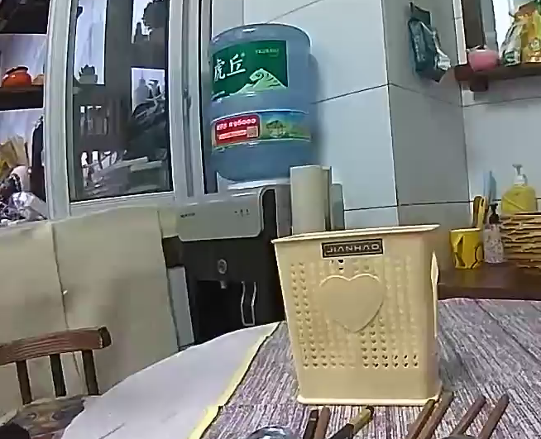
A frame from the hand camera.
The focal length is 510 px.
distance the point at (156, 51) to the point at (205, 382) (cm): 111.2
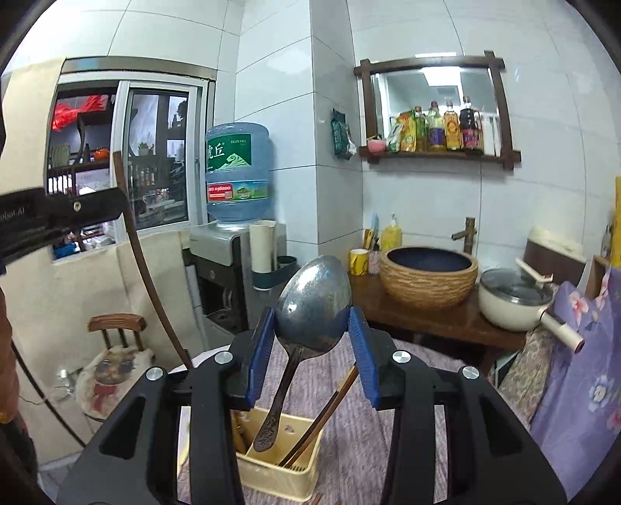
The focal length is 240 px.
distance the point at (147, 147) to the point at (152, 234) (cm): 39.0
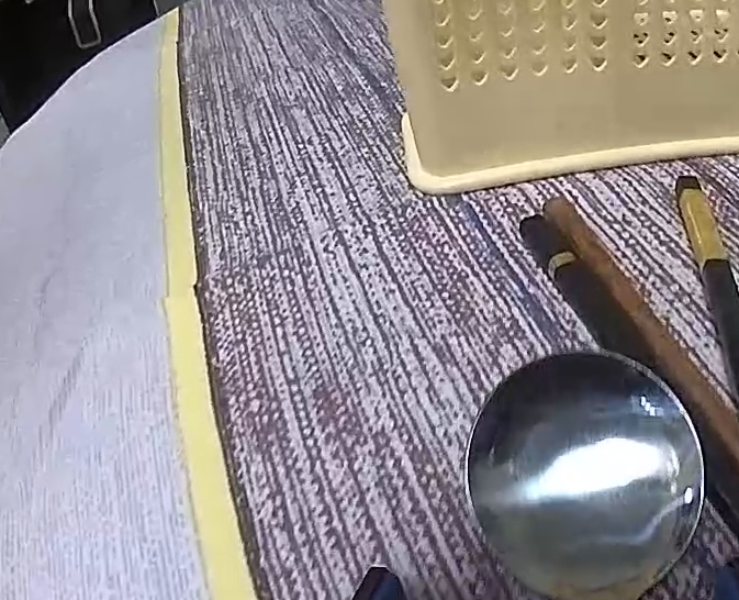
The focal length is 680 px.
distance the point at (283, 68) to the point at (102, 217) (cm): 11.9
